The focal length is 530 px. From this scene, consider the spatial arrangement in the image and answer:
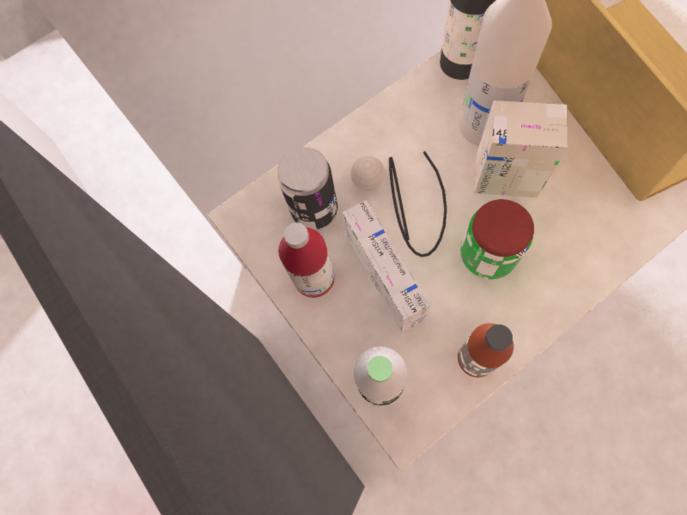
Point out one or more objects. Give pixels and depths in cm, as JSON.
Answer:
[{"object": "jar", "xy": [308, 187], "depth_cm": 73.3}, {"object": "ball", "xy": [367, 172], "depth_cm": 82.7}, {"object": "bottle", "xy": [307, 260], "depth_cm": 68.7}]

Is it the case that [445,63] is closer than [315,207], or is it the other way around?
[315,207]

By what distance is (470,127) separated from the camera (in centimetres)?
85.9

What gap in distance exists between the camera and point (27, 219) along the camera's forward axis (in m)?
0.394

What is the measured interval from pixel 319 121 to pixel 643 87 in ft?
2.572

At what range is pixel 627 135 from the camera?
0.774 m

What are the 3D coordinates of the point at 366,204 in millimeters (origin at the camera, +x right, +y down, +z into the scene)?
(33, -77, 768)

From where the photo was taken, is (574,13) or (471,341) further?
(574,13)

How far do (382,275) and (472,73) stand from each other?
32.7 cm

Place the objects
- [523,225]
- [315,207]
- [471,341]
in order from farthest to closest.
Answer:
[315,207]
[523,225]
[471,341]

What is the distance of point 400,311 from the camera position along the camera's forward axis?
2.333ft

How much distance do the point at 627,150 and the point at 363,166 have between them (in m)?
0.399

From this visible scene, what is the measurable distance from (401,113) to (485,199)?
0.215 meters

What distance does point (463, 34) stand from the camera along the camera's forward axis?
0.837m

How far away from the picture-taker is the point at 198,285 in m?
1.704

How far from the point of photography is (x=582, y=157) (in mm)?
868

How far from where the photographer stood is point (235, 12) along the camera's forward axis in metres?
0.893

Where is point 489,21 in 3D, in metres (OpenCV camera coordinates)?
(0.187, -0.303, 0.675)
